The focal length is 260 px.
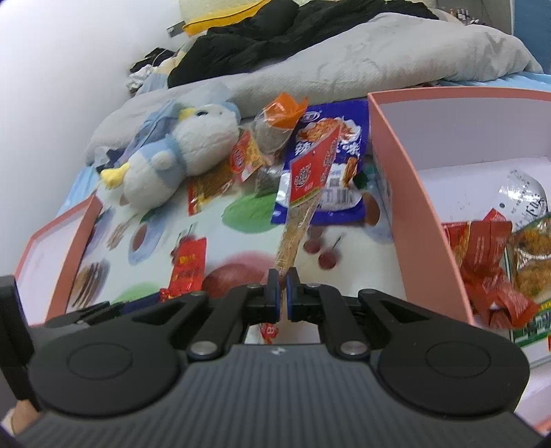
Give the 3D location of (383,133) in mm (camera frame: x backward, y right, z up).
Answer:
(-204, 91, 70)

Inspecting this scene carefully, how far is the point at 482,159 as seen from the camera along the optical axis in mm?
266

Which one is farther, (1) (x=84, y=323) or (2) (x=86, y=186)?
(2) (x=86, y=186)

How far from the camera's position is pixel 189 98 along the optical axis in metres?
0.38

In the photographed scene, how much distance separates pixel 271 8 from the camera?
0.61m

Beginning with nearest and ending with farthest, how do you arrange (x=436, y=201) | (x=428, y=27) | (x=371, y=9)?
(x=436, y=201), (x=428, y=27), (x=371, y=9)

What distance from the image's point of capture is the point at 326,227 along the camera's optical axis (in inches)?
11.12

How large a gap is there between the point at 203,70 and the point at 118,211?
448mm

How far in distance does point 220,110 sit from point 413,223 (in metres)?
0.35

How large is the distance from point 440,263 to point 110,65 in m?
1.94

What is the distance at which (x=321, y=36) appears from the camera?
0.56 m

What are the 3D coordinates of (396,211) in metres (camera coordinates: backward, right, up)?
(-0.211, 0.104, 0.001)

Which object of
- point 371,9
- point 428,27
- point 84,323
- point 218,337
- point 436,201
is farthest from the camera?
point 371,9

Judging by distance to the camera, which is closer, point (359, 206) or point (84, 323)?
point (84, 323)

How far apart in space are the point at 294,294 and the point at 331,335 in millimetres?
39

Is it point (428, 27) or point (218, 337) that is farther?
point (428, 27)

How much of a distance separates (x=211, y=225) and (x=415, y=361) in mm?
316

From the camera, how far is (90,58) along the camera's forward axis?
1.03m

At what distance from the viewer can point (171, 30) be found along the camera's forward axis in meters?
1.48

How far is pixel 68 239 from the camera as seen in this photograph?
0.42m

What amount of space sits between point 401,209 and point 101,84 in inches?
69.73

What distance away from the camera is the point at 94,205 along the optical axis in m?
0.44

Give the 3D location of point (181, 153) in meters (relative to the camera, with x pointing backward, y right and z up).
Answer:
(-0.364, -0.149, 0.091)
